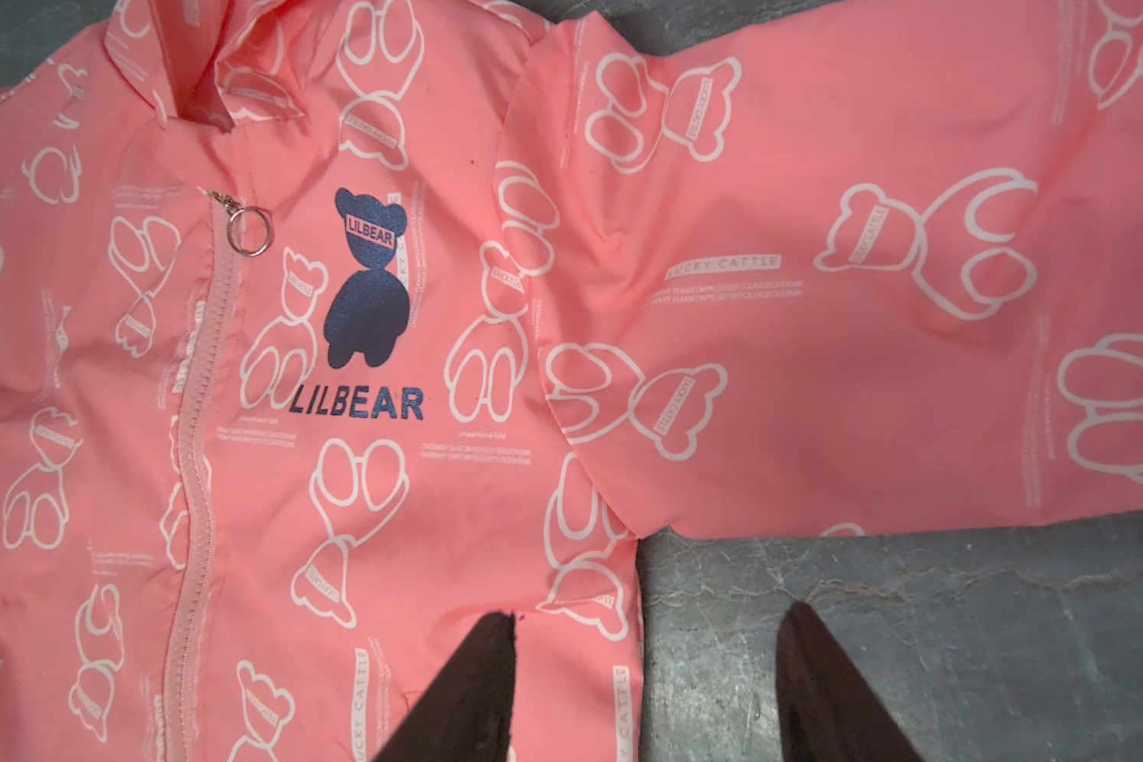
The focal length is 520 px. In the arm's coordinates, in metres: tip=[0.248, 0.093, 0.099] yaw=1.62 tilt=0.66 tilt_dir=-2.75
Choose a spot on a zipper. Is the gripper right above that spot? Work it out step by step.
Zipper: at (181, 666)
Spot straight below the gripper: (708, 559)
Gap right in the picture ~ -0.231 m
Gap up in the picture ~ -0.054 m
Picture right, in the arm's axes = (cos(yaw), sin(yaw)) = (cos(1.62), sin(1.62)) = (-0.049, 0.999)
Picture up, in the arm's axes = (-sin(yaw), cos(yaw)) = (-0.999, -0.049)
Move = gap right * picture right + gap up * picture up = -0.231 * (-0.049, 0.999) + (-0.054) * (-0.999, -0.049) = (0.065, -0.228) m
New position = tip + move = (0.248, 0.093) + (0.065, -0.228) = (0.313, -0.135) m
Length of the move = sqrt(0.065**2 + (-0.228)**2) = 0.237 m
Lined up (within 0.02 m)? 0.237 >= 0.02, so no
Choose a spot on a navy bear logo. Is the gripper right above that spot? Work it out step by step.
Navy bear logo: at (366, 323)
Spot straight below the gripper: (708, 559)
Gap right in the picture ~ -0.140 m
Gap up in the picture ~ 0.083 m
Picture right, in the arm's axes = (cos(yaw), sin(yaw)) = (cos(1.62), sin(1.62)) = (-0.049, 0.999)
Picture up, in the arm's axes = (-sin(yaw), cos(yaw)) = (-0.999, -0.049)
Move = gap right * picture right + gap up * picture up = -0.140 * (-0.049, 0.999) + 0.083 * (-0.999, -0.049) = (-0.076, -0.144) m
New position = tip + move = (0.248, 0.093) + (-0.076, -0.144) = (0.172, -0.051) m
Length of the move = sqrt((-0.076)**2 + (-0.144)**2) = 0.163 m
Lined up (within 0.02 m)? 0.163 >= 0.02, so no
